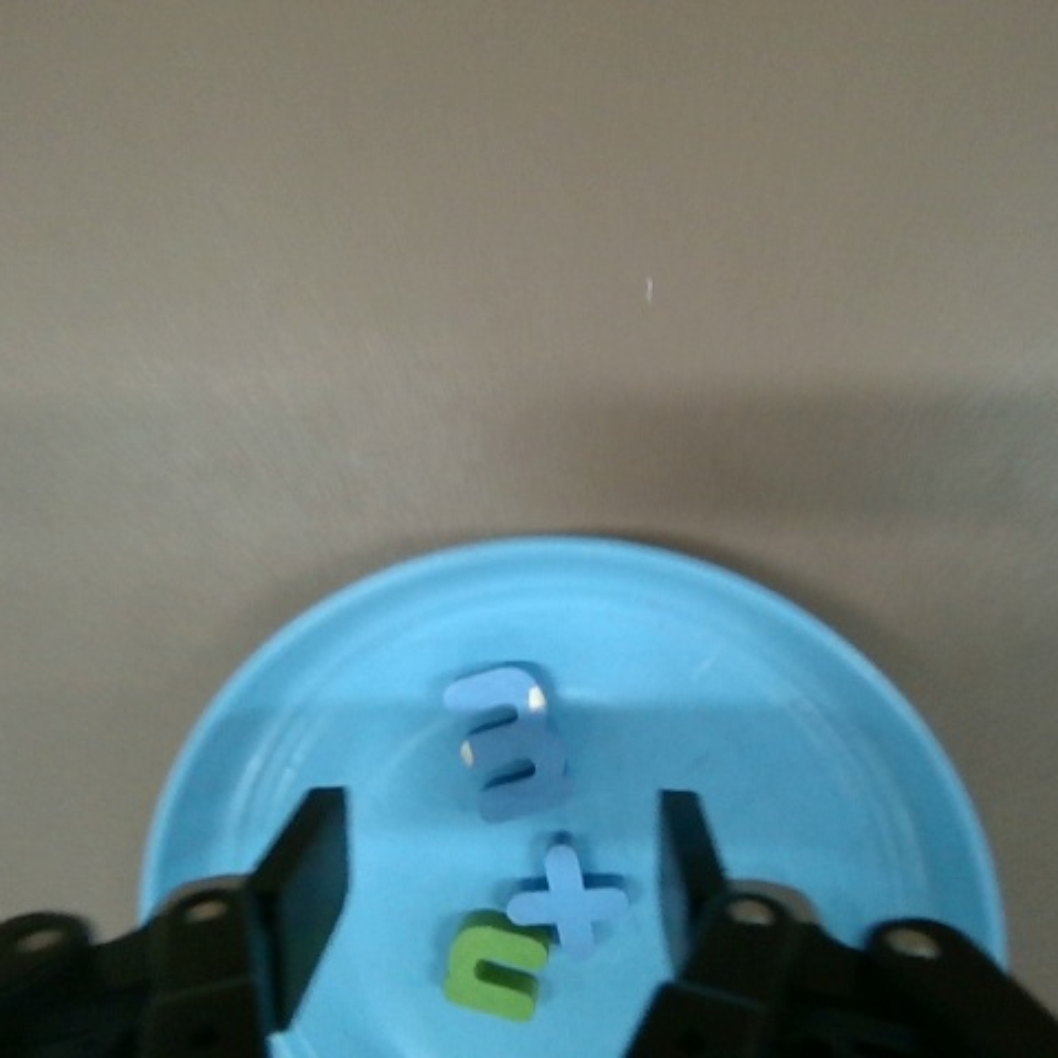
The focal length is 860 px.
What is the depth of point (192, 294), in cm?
21.6
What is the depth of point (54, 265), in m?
0.22
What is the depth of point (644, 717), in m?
0.21
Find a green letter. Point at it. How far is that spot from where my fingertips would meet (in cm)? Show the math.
Where the fingertips would meet: pixel (500, 861), depth ~ 16.4 cm
Green letter: pixel (497, 970), depth ~ 21.8 cm
Ahead = object depth - fingertip depth = 21.8 - 16.4 = 5.4 cm
Right of the fingertips ~ -0.4 cm
Down from the fingertips ~ 4.9 cm
Total distance = sqrt(ahead**2 + right**2 + down**2) = sqrt(5.4**2 + (-0.4)**2 + 4.9**2) = 7.3 cm
